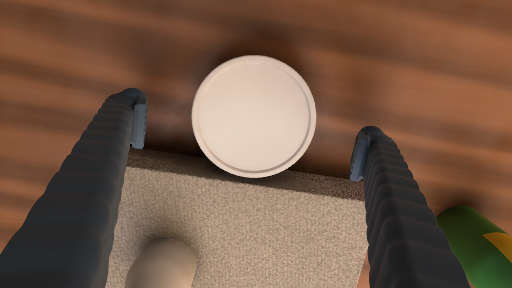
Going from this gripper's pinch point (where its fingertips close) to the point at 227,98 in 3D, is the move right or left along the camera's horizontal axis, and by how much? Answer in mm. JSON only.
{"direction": "left", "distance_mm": 22}

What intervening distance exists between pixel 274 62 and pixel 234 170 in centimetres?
10.7

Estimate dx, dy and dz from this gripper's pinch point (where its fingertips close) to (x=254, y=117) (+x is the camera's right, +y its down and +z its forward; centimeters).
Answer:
(0.3, -1.3, -0.8)

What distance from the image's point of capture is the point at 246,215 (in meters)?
0.315

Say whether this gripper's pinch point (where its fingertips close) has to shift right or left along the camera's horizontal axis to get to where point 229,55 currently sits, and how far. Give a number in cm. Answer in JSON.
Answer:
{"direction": "left", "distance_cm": 2.3}

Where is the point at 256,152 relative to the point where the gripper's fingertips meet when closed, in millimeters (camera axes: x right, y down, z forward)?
(5, 20, 1)

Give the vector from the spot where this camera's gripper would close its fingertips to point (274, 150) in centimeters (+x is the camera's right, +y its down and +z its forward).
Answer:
(2.2, 1.8, 0.0)

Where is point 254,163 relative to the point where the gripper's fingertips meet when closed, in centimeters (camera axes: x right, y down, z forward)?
(0.3, 3.0, 0.4)

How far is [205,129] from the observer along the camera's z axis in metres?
0.298

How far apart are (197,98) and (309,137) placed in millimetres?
108

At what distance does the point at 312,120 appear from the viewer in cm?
29.3

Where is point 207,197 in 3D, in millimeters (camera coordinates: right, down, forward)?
(-47, 52, 310)

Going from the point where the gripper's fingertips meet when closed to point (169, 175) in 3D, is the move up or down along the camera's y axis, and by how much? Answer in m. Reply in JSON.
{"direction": "down", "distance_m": 0.041}

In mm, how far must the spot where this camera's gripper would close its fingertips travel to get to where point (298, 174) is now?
83

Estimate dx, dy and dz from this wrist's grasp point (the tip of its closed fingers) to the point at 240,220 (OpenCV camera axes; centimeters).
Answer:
(-1.1, 8.7, 1.4)

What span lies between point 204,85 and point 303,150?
0.356 ft

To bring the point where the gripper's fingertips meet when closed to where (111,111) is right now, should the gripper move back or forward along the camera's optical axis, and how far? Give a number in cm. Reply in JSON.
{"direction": "back", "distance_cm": 8.1}

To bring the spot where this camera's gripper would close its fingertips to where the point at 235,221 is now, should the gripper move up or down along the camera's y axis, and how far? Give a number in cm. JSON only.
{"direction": "down", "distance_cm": 8.8}

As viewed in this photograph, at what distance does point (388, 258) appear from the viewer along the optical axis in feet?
0.357

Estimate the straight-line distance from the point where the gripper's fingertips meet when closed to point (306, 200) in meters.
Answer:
0.085
